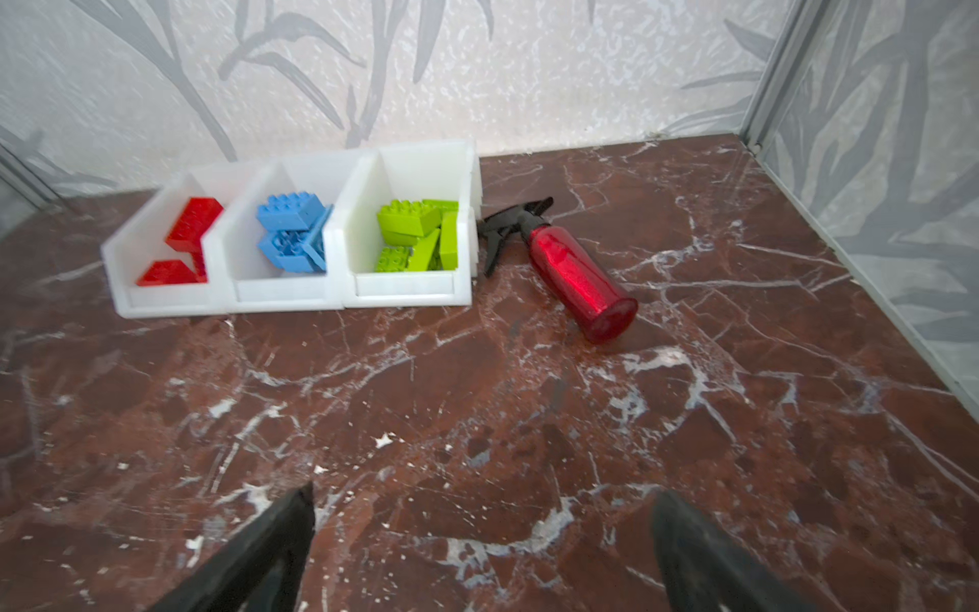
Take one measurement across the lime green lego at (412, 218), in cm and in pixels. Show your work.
Real span ~ 6.7 cm
Opposite edges: (378, 213), (440, 222)
Span in pixels = sqrt((440 - 378)**2 + (222 - 213)**2) = 63 px
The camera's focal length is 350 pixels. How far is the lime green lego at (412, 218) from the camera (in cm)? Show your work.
Distance from the camera = focal length * real span / span in pixels = 350 * 6.7 / 63 = 37.2 cm
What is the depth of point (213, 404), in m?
0.306
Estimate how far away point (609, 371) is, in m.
0.279
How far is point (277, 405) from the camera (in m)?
0.298
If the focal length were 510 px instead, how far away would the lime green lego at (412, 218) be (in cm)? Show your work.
Distance from the camera = focal length * real span / span in pixels = 510 * 6.7 / 63 = 54.2 cm
